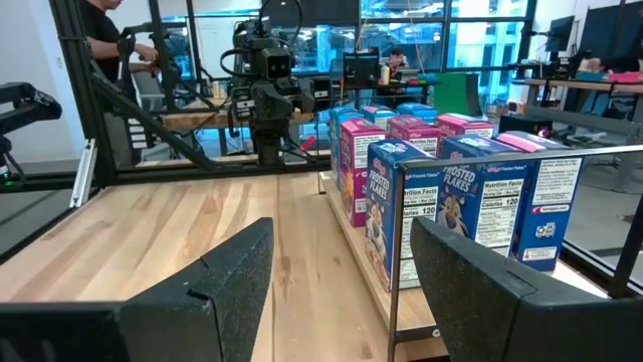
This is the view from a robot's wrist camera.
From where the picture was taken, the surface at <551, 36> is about 130.9 inches away.
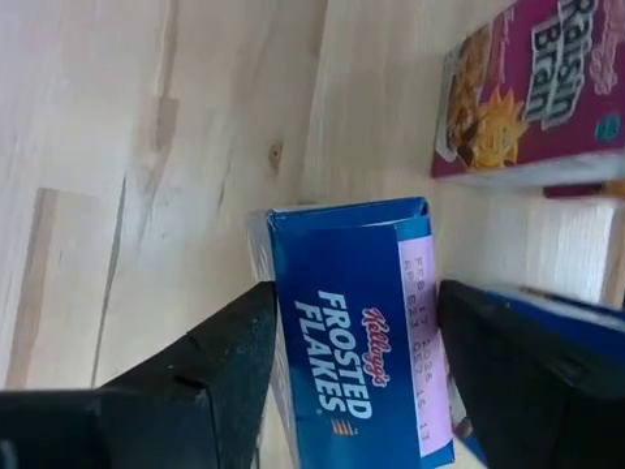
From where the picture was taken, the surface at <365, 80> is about 8.8 inches away.
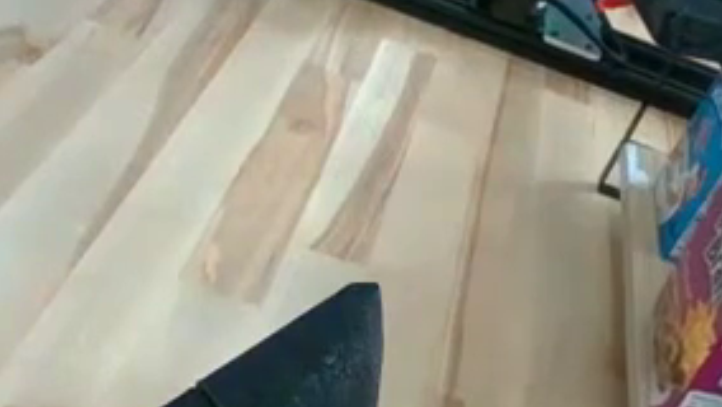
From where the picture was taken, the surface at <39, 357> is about 14.9 inches away.
